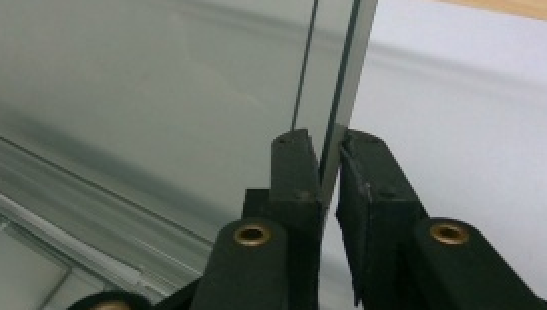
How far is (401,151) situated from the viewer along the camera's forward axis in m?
0.185

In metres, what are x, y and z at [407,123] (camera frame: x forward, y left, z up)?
(0.192, -0.060, 0.014)

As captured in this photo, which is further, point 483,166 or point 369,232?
point 483,166

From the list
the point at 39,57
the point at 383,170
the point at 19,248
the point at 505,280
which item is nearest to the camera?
the point at 505,280

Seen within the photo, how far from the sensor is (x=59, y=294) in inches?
6.83

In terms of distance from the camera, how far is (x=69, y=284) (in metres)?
0.175

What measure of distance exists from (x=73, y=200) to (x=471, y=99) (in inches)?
6.74

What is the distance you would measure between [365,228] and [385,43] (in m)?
0.167

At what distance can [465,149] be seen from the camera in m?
0.180

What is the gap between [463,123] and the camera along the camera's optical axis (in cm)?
18.7

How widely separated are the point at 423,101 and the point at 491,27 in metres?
0.061

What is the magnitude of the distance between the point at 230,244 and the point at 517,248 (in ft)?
0.422

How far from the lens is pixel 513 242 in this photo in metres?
0.156

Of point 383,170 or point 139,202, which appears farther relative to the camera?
point 139,202

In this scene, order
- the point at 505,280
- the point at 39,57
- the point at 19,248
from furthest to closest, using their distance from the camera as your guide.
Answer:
1. the point at 19,248
2. the point at 39,57
3. the point at 505,280

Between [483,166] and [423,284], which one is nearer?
[423,284]

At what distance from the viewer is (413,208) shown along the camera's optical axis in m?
0.075

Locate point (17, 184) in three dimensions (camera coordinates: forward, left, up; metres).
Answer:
(0.174, 0.100, -0.011)

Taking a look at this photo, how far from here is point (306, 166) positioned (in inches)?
3.48

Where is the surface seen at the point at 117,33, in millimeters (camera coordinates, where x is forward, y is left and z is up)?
(135, 48, 38)

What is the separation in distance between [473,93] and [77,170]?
0.560 feet

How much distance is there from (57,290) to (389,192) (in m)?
0.150

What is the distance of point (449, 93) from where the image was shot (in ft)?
0.648
